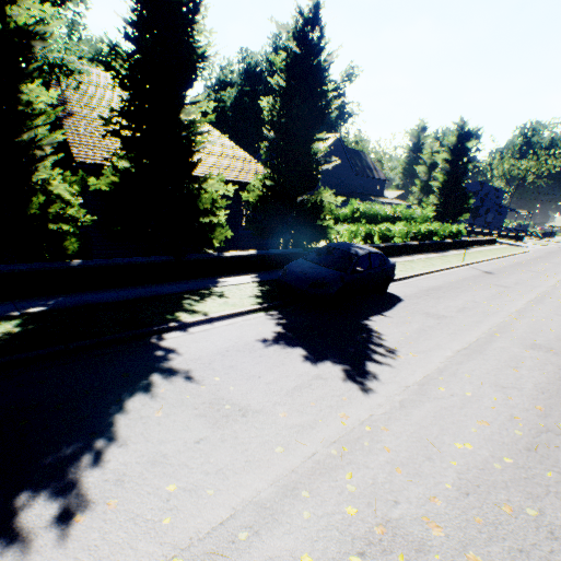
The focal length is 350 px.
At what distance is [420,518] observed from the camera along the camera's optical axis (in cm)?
357

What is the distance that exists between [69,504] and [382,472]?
3.37m

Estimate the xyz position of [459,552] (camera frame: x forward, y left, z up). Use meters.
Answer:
(3.26, -1.68, -2.57)

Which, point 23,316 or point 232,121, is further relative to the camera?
point 232,121

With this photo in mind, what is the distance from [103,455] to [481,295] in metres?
14.3

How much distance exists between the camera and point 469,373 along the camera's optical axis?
23.2ft

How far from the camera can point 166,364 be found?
606cm

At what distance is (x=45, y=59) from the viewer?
13.0m

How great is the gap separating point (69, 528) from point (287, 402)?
121 inches

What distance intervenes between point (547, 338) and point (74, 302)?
12.4 meters

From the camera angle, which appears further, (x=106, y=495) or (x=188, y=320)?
(x=188, y=320)

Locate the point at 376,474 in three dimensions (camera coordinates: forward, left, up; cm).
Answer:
(411, -113, -230)

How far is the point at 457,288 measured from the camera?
49.4ft

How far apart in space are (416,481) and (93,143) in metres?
14.2

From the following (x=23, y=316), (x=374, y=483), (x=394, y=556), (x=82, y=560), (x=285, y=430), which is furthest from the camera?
(x=23, y=316)

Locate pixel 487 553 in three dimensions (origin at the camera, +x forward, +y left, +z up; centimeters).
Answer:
(329, -195, -259)

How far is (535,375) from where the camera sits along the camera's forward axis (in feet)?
24.0

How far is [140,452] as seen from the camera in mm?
3990

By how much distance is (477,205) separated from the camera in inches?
2810

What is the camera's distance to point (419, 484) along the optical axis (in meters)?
4.02

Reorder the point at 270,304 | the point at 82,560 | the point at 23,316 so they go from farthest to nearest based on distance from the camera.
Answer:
the point at 270,304 → the point at 23,316 → the point at 82,560

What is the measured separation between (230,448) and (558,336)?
1028 cm

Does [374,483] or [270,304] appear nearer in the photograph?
[374,483]
